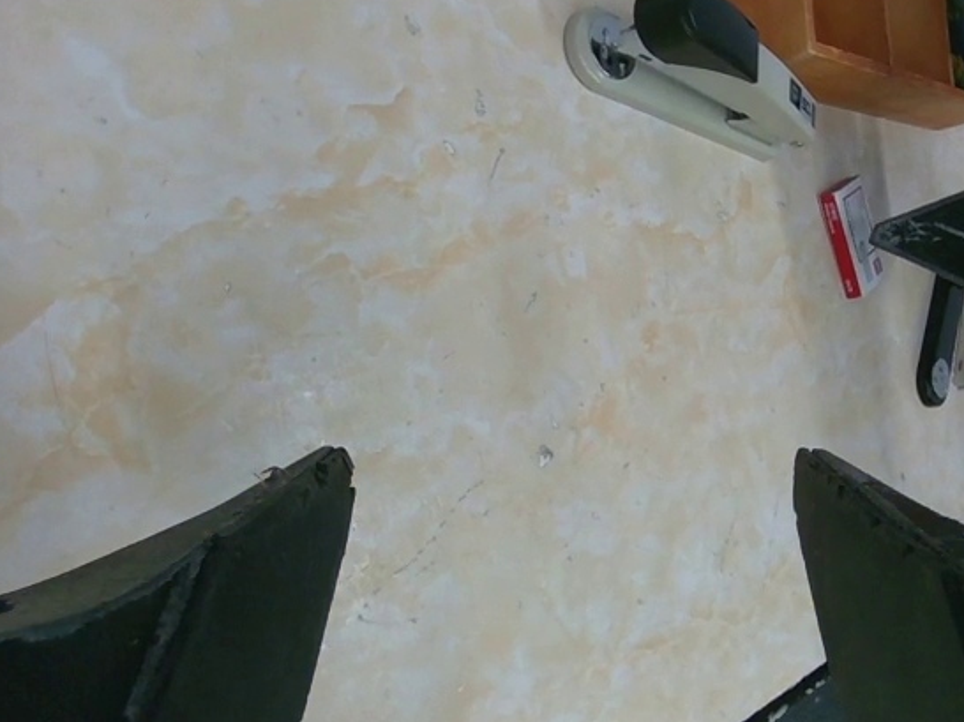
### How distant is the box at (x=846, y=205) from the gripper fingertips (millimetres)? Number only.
380

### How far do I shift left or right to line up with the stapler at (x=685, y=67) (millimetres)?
50 right

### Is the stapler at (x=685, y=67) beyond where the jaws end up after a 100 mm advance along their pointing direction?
yes

